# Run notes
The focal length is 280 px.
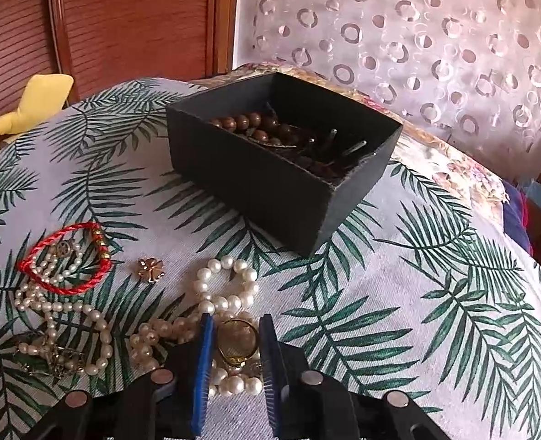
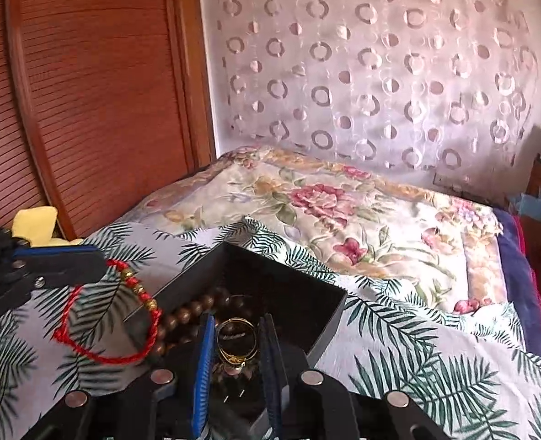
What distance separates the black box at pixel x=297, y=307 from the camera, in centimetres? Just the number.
23.9

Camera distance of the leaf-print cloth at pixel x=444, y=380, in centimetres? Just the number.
18.7

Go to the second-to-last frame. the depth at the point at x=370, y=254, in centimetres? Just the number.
17.8

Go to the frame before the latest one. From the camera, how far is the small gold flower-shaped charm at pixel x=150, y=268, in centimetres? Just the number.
14.4

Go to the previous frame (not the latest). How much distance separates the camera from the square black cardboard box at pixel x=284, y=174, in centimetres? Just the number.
14.1

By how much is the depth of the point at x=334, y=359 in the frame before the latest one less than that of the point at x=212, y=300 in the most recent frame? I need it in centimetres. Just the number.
12.1

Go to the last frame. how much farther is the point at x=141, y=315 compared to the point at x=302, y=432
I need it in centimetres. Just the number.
13.7

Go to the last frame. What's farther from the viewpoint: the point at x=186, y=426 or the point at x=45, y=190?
point at x=45, y=190

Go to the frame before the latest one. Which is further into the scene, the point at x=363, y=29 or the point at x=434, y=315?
point at x=363, y=29

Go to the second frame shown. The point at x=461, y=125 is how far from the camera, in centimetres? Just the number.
148.2

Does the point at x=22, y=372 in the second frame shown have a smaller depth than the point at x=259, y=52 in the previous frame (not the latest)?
yes

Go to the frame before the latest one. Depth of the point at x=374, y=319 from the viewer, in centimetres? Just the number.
14.6

